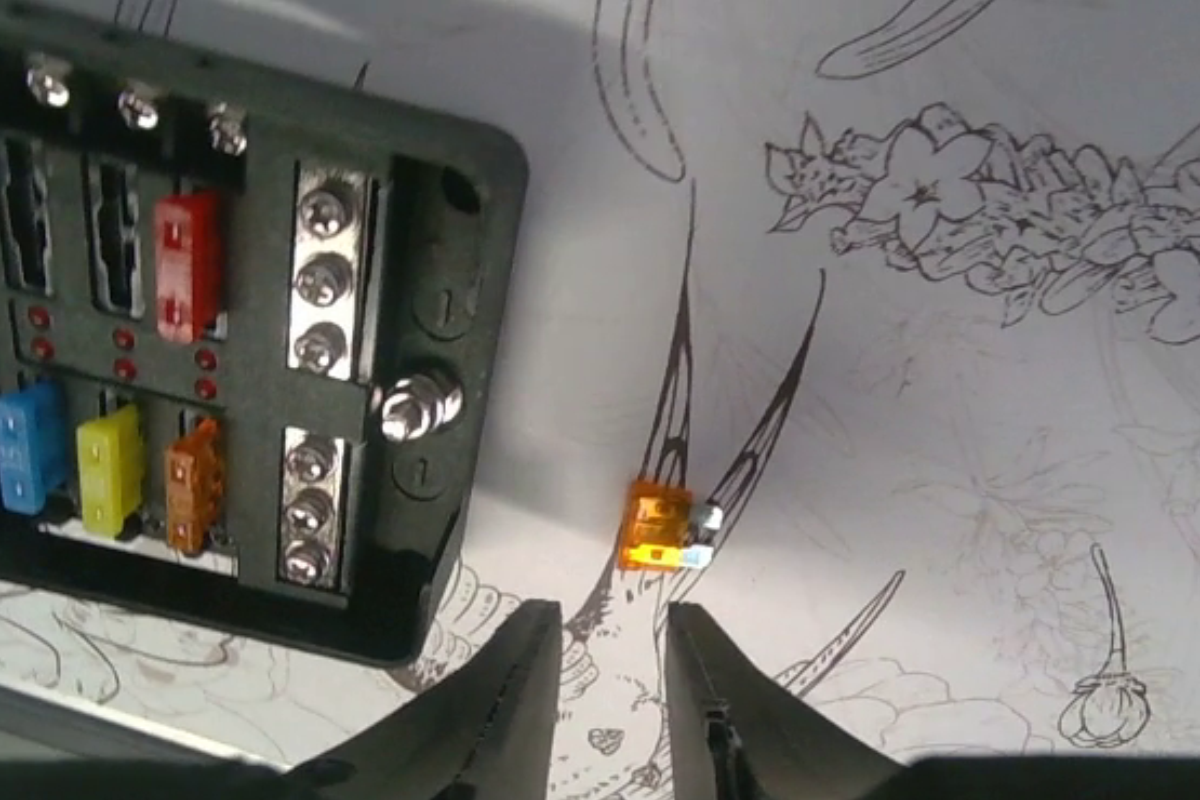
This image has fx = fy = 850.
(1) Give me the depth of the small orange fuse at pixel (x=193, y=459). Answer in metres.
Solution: 0.127 metres
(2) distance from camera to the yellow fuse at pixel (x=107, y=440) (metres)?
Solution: 0.126 metres
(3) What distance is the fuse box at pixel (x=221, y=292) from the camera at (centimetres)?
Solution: 12.2 centimetres
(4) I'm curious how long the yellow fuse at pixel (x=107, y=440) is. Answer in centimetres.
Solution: 2.0 centimetres
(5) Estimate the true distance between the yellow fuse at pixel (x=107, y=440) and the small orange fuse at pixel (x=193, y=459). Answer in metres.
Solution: 0.013 metres
